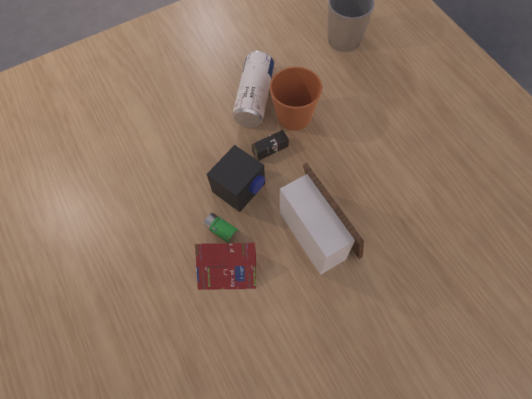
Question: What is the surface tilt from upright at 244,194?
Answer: About 0 degrees.

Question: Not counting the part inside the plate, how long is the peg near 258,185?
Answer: About 0.7 centimetres.

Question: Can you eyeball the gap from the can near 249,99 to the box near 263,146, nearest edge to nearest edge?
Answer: About 3.2 centimetres.

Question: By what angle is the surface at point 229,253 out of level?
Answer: About 38 degrees.

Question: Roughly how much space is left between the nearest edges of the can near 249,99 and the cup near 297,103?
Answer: About 1.6 centimetres.

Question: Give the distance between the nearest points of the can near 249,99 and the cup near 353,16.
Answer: About 12.4 centimetres.

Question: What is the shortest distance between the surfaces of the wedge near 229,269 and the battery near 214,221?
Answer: About 1.1 centimetres.

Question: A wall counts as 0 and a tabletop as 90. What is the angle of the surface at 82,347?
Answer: About 90 degrees.

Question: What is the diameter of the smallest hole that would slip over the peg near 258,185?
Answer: About 3.1 centimetres.

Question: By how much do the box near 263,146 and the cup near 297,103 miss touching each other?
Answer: About 1.5 centimetres.

